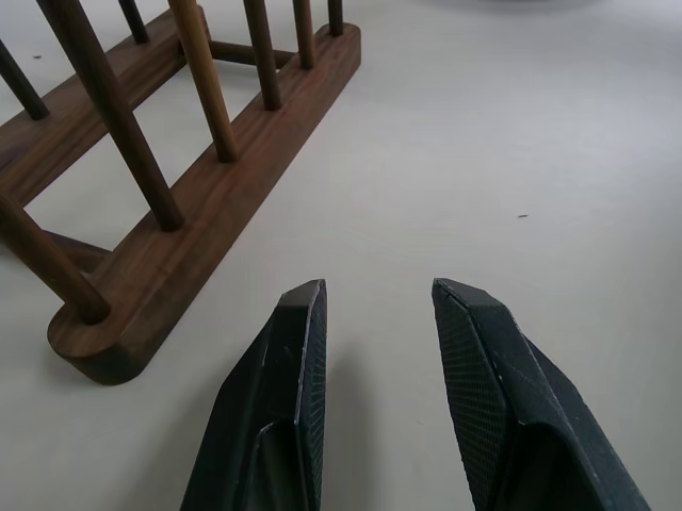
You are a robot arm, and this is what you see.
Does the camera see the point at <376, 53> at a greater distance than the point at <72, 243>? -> Yes.
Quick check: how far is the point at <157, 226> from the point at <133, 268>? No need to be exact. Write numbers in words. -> Two centimetres.
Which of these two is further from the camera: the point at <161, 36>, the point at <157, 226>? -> The point at <161, 36>.
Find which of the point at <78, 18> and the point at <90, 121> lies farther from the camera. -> The point at <90, 121>.
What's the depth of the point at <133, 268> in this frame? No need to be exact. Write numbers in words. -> Thirteen centimetres.
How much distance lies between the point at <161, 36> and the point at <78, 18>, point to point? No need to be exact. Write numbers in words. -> Sixteen centimetres.
